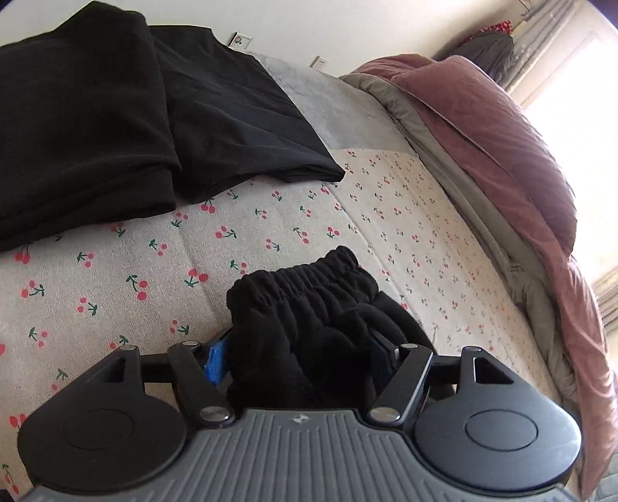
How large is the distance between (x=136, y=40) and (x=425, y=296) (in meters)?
0.395

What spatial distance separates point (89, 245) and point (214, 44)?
13.44 inches

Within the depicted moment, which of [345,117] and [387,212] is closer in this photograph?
[387,212]

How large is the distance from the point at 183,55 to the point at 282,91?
146 millimetres

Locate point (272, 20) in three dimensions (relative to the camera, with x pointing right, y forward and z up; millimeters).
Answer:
(-104, 818, 942)

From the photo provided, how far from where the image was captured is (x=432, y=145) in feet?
1.934

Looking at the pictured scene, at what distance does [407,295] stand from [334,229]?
10.5 centimetres

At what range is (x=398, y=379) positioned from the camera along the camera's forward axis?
0.074 meters

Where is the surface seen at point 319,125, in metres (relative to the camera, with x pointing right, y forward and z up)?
(0.030, 0.384, 0.199)

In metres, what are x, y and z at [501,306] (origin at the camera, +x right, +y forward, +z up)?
(0.374, 0.434, -0.078)

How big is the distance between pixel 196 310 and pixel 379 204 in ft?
0.884

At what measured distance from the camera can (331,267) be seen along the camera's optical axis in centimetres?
17.0

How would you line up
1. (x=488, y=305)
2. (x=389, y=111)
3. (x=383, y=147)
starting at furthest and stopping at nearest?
(x=389, y=111) → (x=383, y=147) → (x=488, y=305)

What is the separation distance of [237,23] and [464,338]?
3.781ft

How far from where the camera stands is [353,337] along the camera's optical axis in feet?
0.437

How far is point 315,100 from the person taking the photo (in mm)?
415

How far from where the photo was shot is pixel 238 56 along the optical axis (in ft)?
1.097

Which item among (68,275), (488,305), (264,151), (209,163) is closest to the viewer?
(68,275)

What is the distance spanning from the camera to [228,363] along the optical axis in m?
0.121

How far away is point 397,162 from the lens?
459mm

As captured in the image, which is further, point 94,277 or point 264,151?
point 264,151

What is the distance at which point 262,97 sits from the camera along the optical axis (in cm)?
30.9

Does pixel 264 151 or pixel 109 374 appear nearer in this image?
pixel 109 374
